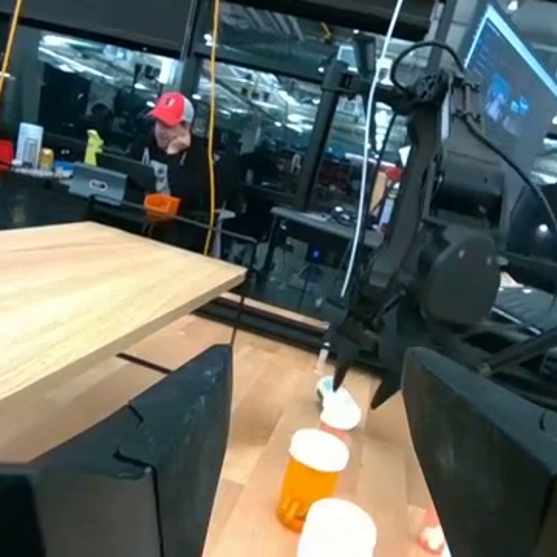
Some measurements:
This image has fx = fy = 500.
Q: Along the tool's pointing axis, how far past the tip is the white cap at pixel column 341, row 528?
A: Projected onto the approach axis, the distance from the fingertips to the white cap at pixel column 341, row 528 comes to 0.118 m.
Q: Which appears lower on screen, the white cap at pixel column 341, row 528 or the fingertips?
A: The white cap at pixel column 341, row 528 is lower in the image.
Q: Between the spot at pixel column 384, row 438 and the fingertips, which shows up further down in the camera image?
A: In the camera image, the spot at pixel column 384, row 438 appears further down.
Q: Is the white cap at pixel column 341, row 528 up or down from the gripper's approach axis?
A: To aim directly at the white cap at pixel column 341, row 528, the end effector must shift, in its own frame, down.
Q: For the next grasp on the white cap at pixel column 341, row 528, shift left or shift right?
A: Aligning the TCP with the white cap at pixel column 341, row 528 requires a shift to the right.
